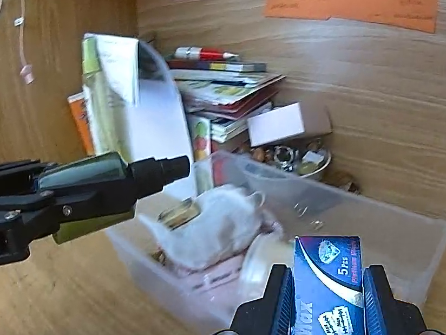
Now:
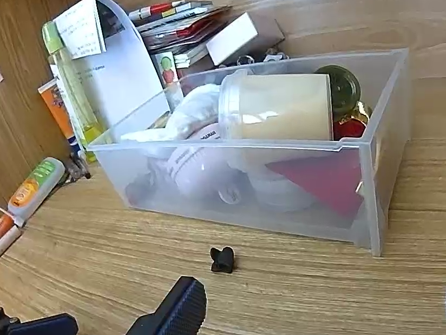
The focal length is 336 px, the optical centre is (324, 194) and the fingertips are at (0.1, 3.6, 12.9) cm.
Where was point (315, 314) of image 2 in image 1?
out of view
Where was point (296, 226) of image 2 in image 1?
out of view
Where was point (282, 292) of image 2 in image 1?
out of view
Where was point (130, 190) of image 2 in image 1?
[135, 267]
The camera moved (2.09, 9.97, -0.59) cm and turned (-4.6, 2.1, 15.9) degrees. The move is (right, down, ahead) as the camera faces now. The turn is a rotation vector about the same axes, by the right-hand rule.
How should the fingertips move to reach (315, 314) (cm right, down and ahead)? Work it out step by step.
Match in image 1: out of view, so can't triangulate
Estimated depth ≈ 17.5 cm
Right of the camera ≈ -0.5 cm
Down from the camera ≈ 6.5 cm
From the fingertips = (right, down, depth) - fingertips = (-0.5, 6.5, 17.5) - (0.1, 3.6, 12.9) = (-0.6, 2.9, 4.6) cm
Is that point where the fingertips would close? no
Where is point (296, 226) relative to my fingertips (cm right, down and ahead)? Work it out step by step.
Match in image 1: out of view, so can't triangulate
Estimated depth ≈ 21.5 cm
Right of the camera = (x - centre x) · depth / focal length = (296 - 324) · 21.5 / 336 = -1.8 cm
Down from the camera = (y - centre y) · depth / focal length = (226 - 194) · 21.5 / 336 = 2.0 cm
From the fingertips = (right, down, depth) - fingertips = (-1.8, 2.0, 21.5) - (0.1, 3.6, 12.9) = (-1.9, -1.6, 8.6) cm
Is that point where the fingertips would close? no
